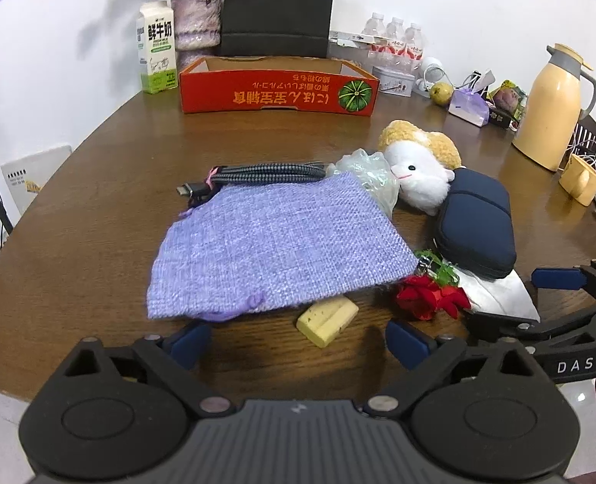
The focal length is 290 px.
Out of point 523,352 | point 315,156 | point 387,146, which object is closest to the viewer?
point 523,352

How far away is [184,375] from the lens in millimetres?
69

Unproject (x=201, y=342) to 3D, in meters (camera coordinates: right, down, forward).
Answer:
(-0.046, 0.047, 0.124)

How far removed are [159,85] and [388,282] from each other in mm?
671

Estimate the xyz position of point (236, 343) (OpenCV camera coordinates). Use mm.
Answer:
(-35, 57, 152)

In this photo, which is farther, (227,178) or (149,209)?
(149,209)

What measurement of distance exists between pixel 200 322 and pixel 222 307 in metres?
0.01

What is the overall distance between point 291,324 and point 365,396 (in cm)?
6.0

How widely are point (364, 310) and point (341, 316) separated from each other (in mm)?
25

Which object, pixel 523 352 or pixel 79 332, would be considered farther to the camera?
pixel 79 332

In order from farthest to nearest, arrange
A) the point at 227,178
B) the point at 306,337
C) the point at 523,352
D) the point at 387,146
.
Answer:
the point at 387,146, the point at 227,178, the point at 306,337, the point at 523,352

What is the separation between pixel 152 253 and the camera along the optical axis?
0.19 m

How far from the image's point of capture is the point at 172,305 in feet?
0.42

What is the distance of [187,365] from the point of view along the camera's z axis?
0.361 ft

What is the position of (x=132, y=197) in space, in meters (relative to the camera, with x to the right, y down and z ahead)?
(-0.160, -0.044, 0.244)

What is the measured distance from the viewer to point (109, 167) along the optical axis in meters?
0.29

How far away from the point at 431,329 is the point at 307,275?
0.10m

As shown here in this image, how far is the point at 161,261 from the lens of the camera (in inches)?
5.95

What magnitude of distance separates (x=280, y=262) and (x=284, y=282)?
0.041ft

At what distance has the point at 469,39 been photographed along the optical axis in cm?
64.2

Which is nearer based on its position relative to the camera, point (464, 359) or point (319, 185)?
point (464, 359)

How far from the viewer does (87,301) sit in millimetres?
157

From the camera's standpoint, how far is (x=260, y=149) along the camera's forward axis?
12.83 inches
